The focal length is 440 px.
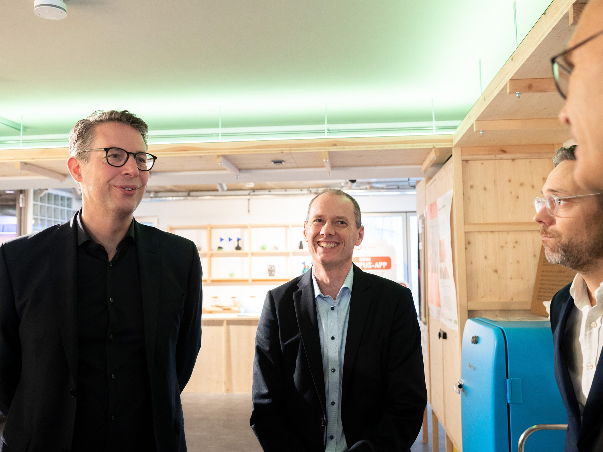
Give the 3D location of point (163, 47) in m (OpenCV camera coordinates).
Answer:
(-0.92, -1.20, 2.97)

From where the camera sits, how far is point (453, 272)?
328 centimetres

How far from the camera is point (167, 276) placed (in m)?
1.68

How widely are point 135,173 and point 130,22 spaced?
154 centimetres

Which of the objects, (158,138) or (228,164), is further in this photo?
(158,138)

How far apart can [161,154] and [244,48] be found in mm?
1107

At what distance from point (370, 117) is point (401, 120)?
31cm

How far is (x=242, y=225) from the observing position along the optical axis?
1061 cm

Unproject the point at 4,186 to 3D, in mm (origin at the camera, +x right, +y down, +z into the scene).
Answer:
(-2993, -398, 4447)

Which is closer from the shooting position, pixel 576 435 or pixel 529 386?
pixel 576 435

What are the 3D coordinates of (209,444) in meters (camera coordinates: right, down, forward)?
(-0.99, 2.36, 4.78)

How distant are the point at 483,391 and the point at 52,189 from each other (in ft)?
35.1

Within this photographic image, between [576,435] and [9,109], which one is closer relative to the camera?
[576,435]

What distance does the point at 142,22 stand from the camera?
2.66 m

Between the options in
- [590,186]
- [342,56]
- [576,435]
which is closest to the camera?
[590,186]

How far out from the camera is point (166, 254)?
1747 mm

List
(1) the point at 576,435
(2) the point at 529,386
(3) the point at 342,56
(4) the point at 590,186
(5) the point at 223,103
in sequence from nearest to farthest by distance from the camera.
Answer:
(4) the point at 590,186 < (1) the point at 576,435 < (2) the point at 529,386 < (3) the point at 342,56 < (5) the point at 223,103

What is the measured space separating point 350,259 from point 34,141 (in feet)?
13.8

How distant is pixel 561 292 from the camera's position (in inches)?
71.8

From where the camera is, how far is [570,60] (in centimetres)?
64

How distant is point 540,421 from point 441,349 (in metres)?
1.46

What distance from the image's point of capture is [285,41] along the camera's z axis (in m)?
2.95

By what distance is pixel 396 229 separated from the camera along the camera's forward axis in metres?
10.6
